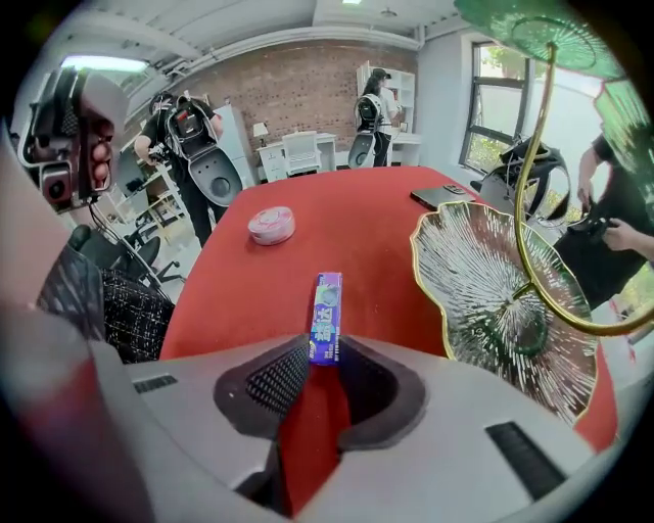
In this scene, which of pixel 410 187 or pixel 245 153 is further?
pixel 245 153

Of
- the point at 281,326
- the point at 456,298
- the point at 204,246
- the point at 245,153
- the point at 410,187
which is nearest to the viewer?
the point at 456,298

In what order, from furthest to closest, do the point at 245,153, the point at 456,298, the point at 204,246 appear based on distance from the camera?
1. the point at 245,153
2. the point at 204,246
3. the point at 456,298

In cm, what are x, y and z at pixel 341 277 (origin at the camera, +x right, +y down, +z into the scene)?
(1.6, 1.8, 14.8)

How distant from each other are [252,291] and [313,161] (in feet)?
7.637

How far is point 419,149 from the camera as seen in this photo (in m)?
2.283

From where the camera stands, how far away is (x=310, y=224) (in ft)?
0.775

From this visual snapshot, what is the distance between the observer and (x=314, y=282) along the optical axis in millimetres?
161

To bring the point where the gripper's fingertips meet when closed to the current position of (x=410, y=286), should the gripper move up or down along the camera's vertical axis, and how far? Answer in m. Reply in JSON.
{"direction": "up", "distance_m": 0.025}

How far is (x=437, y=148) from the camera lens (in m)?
2.084

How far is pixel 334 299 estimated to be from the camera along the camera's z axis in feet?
0.432

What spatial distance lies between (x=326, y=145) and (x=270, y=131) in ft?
3.779

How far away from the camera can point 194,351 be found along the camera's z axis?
11.3 centimetres

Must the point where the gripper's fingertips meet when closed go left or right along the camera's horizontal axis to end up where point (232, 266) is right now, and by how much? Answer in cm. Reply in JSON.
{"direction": "left", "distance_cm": 11.9}

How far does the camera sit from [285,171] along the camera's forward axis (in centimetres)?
228.8

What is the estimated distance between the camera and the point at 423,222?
0.427 ft

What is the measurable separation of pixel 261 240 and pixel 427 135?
3.678 meters

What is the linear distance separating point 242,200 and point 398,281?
14.99 inches

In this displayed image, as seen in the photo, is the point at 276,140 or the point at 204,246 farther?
the point at 276,140

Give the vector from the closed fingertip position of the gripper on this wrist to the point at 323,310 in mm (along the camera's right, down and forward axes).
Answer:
(5, -10, 18)

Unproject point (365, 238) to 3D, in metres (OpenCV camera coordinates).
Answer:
(0.053, -0.027, 0.200)

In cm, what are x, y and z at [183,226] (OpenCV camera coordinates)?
(-257.5, -59.1, 217.8)

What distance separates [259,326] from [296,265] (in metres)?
0.080

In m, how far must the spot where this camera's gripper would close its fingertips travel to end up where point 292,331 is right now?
0.032

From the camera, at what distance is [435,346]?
10.2cm

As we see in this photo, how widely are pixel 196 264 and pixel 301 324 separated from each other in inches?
7.94

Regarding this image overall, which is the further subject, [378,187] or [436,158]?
[436,158]
